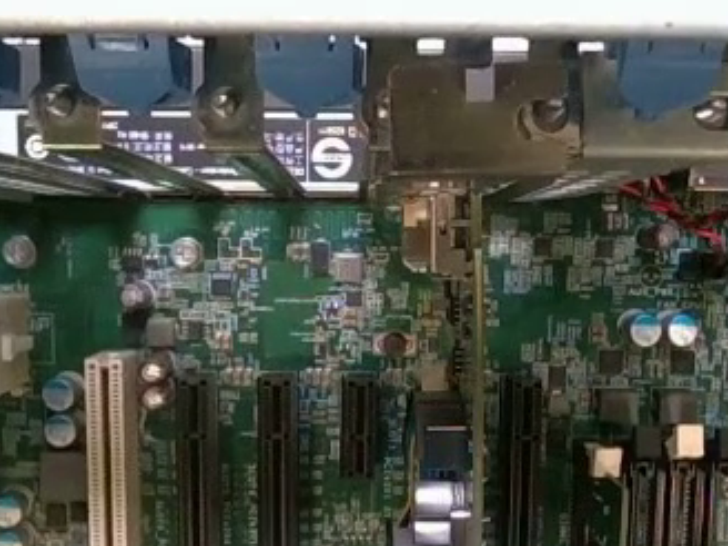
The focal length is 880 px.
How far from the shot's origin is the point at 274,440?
215 millimetres

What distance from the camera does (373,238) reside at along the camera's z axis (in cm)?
22.1

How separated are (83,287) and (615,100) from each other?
0.15 meters

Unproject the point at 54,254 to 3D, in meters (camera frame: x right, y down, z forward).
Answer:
(-0.078, -0.004, 0.220)

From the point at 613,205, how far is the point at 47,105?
15.2cm

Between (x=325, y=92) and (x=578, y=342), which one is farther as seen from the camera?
(x=578, y=342)

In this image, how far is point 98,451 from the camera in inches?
8.22

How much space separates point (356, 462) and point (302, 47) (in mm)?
140

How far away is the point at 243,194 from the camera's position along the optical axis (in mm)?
219

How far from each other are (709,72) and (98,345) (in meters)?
0.17

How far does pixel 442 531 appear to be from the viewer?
14.0 centimetres

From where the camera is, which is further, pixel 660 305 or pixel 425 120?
pixel 660 305

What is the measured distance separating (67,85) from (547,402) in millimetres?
152

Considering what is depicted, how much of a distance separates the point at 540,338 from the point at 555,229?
28mm

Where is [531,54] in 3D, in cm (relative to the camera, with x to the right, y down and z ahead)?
(2.1, -2.7, 11.0)

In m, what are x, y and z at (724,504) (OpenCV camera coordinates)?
(0.095, 0.061, 0.224)

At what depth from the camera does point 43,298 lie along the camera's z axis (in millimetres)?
220

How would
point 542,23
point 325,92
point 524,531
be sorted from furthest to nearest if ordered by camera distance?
point 524,531 → point 325,92 → point 542,23

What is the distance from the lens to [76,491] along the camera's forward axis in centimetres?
21.7

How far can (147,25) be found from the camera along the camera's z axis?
69mm

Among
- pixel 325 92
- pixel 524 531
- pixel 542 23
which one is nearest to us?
pixel 542 23

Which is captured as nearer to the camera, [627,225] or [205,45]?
[205,45]

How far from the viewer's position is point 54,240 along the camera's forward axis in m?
0.22
